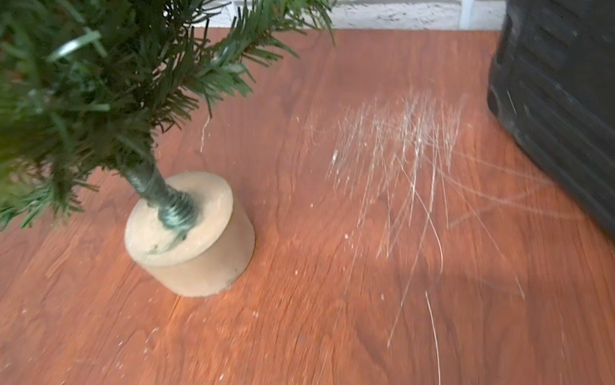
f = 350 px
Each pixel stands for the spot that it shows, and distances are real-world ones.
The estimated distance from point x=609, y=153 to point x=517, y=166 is 7.8 centimeters.
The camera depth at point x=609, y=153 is 19.1 centimeters.
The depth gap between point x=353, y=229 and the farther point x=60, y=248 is 6.1 centimeters.
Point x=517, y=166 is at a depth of 26.8 centimeters.
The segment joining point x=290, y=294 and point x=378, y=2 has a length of 34.3 centimeters.
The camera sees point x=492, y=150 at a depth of 28.3 centimeters.
